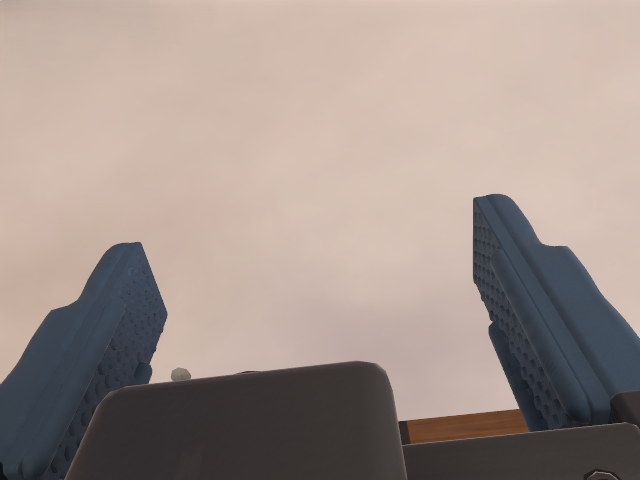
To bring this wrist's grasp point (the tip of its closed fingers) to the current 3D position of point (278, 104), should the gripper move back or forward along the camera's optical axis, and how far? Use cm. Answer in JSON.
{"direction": "forward", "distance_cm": 7.8}

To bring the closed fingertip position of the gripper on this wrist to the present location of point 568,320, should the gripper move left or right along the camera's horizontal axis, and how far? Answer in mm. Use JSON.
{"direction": "right", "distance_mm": 49}

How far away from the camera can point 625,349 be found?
92mm

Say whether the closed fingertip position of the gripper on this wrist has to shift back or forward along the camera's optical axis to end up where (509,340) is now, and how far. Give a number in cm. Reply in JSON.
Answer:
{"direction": "back", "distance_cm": 3.0}

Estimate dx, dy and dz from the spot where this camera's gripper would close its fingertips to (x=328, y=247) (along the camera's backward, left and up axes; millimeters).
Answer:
(-118, -7, 2)

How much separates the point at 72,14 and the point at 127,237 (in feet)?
0.348

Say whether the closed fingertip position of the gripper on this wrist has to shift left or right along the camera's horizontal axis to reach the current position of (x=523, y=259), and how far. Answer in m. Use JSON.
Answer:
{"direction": "right", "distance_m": 0.048}

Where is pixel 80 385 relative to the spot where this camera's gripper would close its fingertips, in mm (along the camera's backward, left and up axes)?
(50, 46, -24)

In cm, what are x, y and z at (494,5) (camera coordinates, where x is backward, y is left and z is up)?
(-21.6, -7.1, 9.5)

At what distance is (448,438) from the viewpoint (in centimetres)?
145.7

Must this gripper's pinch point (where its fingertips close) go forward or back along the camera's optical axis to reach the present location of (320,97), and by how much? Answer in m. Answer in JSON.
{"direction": "forward", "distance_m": 0.077}

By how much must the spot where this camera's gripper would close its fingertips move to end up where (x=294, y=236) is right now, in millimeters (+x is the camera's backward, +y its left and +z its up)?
(-114, 10, 8)

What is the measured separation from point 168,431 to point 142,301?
0.104 m

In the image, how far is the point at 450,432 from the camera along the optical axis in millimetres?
1444

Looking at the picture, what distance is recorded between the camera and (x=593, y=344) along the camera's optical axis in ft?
0.307

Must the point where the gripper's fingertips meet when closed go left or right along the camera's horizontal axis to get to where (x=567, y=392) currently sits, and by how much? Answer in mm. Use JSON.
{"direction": "right", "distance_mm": 44}

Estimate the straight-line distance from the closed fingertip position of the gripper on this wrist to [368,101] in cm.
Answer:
10.6

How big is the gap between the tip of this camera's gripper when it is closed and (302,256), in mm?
121

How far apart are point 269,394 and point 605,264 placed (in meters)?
0.280

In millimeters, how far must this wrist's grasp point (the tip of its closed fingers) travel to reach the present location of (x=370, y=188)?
109
